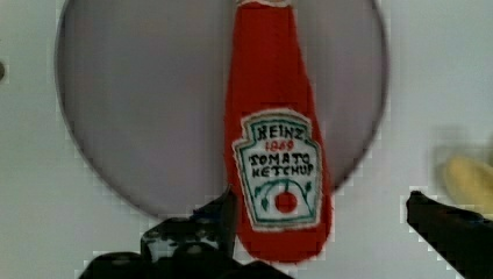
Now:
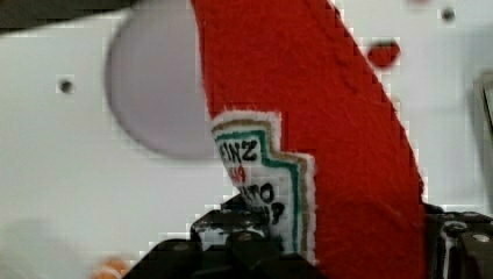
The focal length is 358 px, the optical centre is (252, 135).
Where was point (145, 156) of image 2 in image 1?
out of view
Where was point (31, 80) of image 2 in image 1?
out of view
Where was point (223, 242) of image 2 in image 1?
on the gripper
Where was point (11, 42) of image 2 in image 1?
out of view
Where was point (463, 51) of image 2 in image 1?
out of view
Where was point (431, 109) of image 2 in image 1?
out of view
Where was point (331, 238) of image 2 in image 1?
moved
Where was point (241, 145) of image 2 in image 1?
moved
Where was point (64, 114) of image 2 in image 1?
out of view
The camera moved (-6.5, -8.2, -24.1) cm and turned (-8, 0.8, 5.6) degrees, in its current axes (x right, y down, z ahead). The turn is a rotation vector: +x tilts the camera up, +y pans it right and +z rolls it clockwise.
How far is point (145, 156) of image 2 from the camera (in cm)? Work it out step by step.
Same point in image 1: out of view, so can't triangulate
Depth ≈ 48.0 cm
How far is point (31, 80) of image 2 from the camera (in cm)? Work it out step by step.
Same point in image 1: out of view, so can't triangulate
Depth ≈ 46.9 cm
